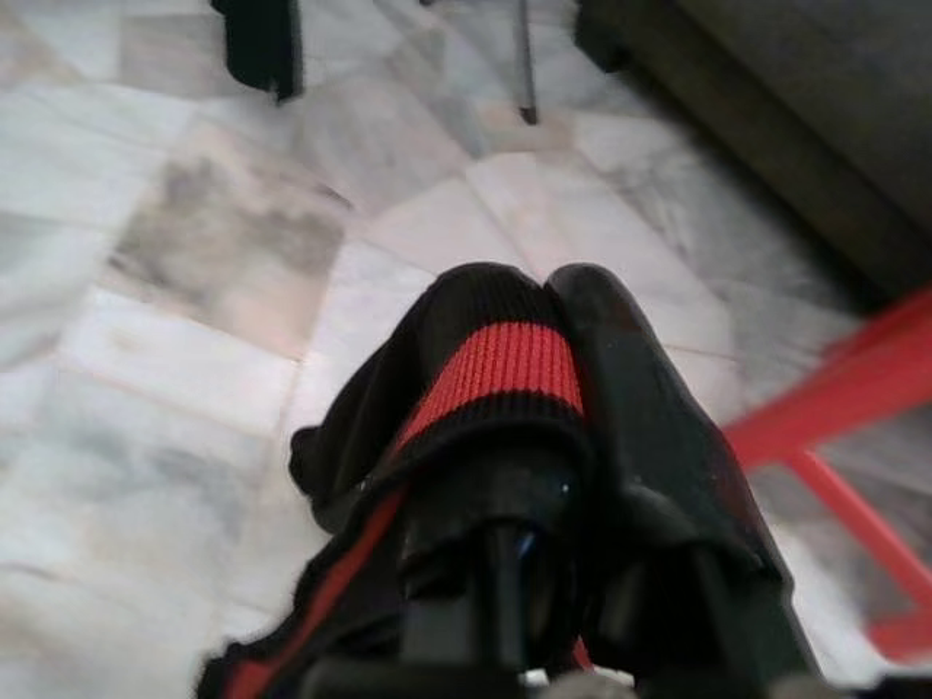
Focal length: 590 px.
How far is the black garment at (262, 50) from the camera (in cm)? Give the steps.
Actual size ≈ 10.0 cm
Opposite edges: (226, 50), (300, 50)
Size in pixels = 300 - 226 = 74 px
Distance from the camera = focal length * actual size / size in pixels = 590 * 10.0 / 74 = 79.7 cm
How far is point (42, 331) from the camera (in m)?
0.758
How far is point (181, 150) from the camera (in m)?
0.935
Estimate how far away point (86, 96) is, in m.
0.962
